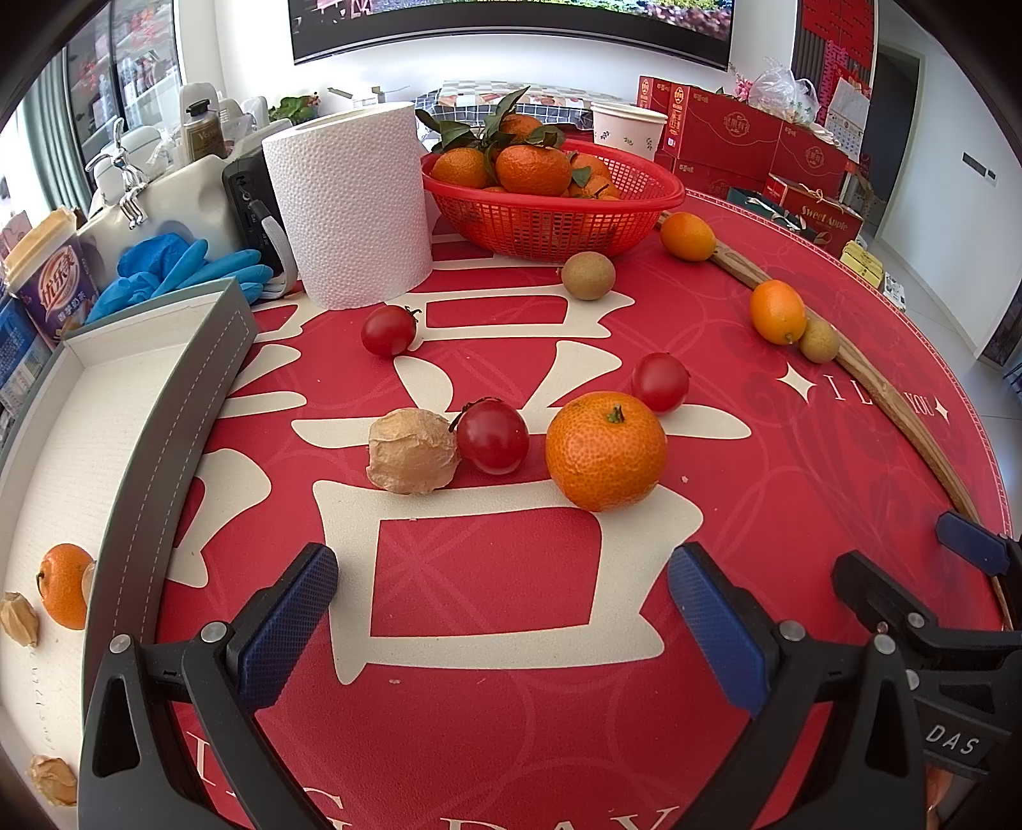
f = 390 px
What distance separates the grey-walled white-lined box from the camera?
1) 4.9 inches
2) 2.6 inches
1
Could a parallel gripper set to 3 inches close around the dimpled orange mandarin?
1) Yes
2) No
1
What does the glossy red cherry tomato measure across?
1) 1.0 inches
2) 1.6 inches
1
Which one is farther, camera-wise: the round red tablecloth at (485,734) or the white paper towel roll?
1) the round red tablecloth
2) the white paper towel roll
2
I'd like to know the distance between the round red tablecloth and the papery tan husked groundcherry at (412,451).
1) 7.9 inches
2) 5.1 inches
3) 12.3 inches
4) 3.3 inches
4
